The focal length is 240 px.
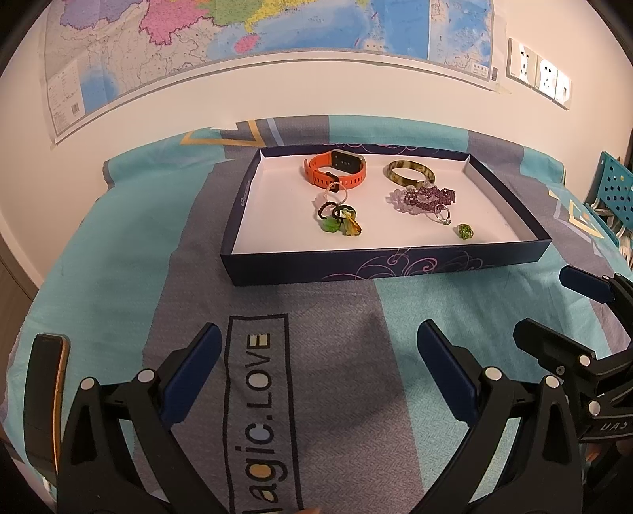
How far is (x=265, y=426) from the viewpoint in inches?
4.04

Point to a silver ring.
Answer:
[443, 216]

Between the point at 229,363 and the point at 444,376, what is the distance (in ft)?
0.376

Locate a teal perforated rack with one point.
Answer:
[615, 190]

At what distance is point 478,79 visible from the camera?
0.887 ft

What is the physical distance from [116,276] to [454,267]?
29.8 centimetres

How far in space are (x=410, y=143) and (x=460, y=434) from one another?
1.268 ft

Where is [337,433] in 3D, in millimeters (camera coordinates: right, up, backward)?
(10, -93, -101)

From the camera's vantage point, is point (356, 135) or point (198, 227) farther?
point (356, 135)

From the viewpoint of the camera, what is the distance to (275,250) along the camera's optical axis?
0.191 m

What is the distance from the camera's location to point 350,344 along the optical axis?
13.8 cm

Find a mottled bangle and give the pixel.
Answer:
(410, 174)

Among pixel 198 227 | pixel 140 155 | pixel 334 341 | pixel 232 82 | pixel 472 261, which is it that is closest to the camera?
pixel 334 341

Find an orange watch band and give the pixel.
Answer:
(336, 168)

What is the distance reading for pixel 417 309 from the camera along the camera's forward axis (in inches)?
6.05

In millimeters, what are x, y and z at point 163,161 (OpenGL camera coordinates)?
(-263, 158, -330)

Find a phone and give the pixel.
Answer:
(46, 399)

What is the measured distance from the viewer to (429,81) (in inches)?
11.32

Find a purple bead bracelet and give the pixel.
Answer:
(429, 197)

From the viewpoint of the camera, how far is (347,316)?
0.152m

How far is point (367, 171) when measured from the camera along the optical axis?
0.921 feet

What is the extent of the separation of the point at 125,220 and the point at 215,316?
210mm

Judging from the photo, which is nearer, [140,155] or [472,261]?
[472,261]
